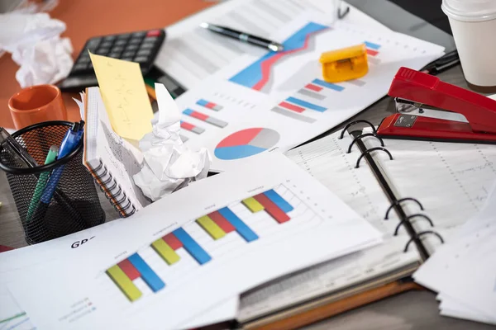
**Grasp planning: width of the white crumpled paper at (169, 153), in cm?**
7.2 cm

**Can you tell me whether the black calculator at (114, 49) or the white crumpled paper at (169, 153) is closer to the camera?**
the white crumpled paper

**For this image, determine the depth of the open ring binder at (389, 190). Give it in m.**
0.974 m

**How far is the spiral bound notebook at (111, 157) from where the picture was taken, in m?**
0.996 m

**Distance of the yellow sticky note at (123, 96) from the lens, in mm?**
1113 mm

